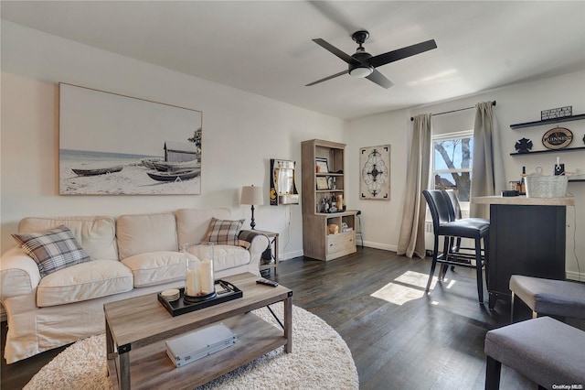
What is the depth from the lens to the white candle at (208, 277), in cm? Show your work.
Opposite edges: (206, 259), (207, 294)
Physical size across the view ≈ 21.4 cm
Apparent size = sqrt((207 - 206)^2 + (294 - 259)^2) = 35 px
Focal length ≈ 270 px
Distance = focal length * physical size / apparent size = 270 * 21.4 / 35 = 165.1 cm
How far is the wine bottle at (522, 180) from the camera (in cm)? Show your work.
Opposite edges: (522, 166), (521, 194)
Physical size across the view ≈ 28.1 cm
Apparent size = sqrt((522 - 521)^2 + (194 - 166)^2) = 28 px
Distance = focal length * physical size / apparent size = 270 * 28.1 / 28 = 271.0 cm
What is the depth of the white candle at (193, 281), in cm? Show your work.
Opposite edges: (193, 269), (192, 296)
Physical size across the view ≈ 16.5 cm
Apparent size = sqrt((193 - 192)^2 + (296 - 269)^2) = 27 px
Distance = focal length * physical size / apparent size = 270 * 16.5 / 27 = 165.0 cm
